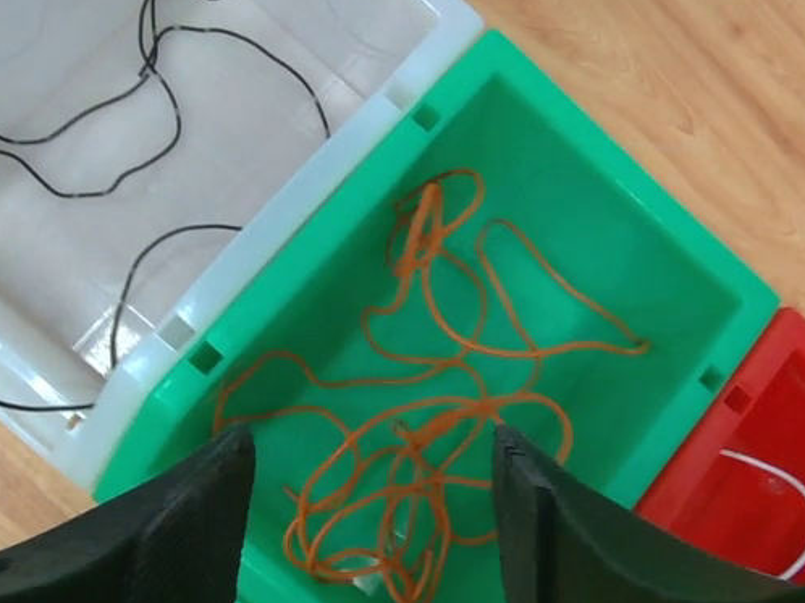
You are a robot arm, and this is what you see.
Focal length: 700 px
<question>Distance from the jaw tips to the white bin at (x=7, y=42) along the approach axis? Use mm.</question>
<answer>Approx. 123 mm</answer>
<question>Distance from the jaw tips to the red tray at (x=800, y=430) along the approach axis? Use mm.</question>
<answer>Approx. 48 mm</answer>
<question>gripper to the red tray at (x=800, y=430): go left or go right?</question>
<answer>Right</answer>
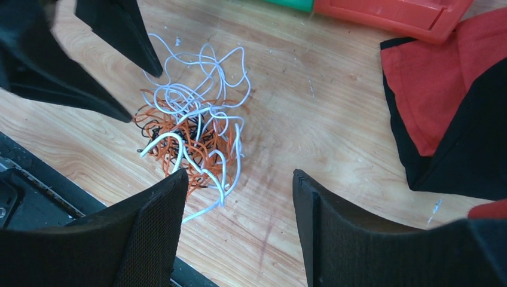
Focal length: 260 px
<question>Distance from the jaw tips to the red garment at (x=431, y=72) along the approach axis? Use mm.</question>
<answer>Approx. 120 mm</answer>
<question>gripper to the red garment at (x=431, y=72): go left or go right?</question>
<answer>Right</answer>
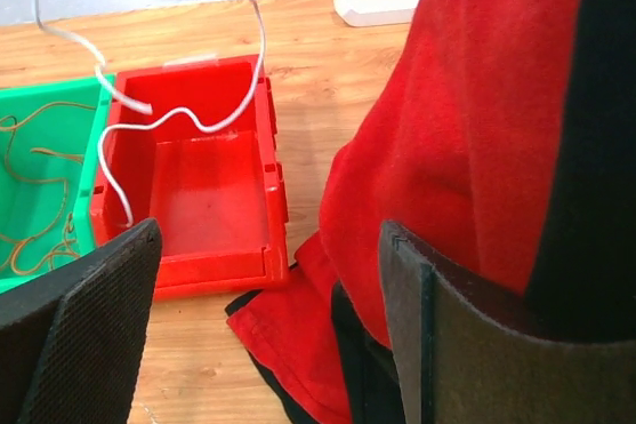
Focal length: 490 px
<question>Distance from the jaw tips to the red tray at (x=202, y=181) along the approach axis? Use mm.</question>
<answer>Approx. 180 mm</answer>
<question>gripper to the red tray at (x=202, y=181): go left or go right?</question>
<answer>Left</answer>
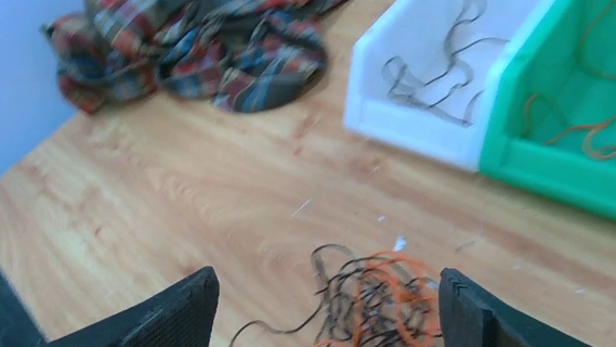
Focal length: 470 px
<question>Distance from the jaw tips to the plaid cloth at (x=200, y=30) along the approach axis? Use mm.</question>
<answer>Approx. 382 mm</answer>
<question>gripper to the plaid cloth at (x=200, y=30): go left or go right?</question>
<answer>Left</answer>
